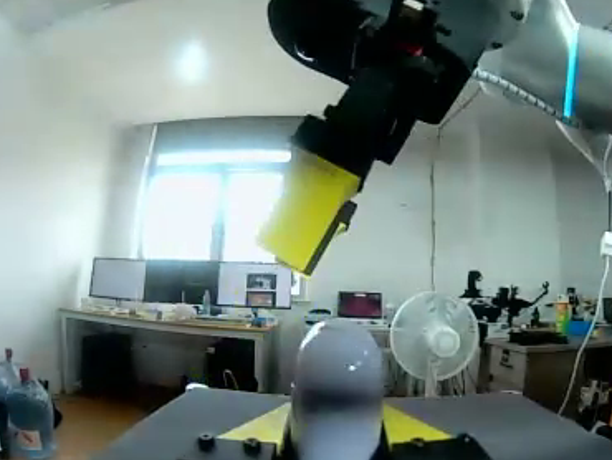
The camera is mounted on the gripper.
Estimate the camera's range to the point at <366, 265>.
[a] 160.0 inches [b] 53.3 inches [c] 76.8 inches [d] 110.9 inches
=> [d] 110.9 inches
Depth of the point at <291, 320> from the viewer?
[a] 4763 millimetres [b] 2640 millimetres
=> [b] 2640 millimetres
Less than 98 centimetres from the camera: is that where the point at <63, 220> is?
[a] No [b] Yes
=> [a] No
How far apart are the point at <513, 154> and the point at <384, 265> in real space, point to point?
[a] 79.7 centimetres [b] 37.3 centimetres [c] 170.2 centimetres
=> [c] 170.2 centimetres
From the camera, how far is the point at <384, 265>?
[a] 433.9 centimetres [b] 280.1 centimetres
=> [b] 280.1 centimetres
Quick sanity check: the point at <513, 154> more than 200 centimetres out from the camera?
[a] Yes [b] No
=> [a] Yes
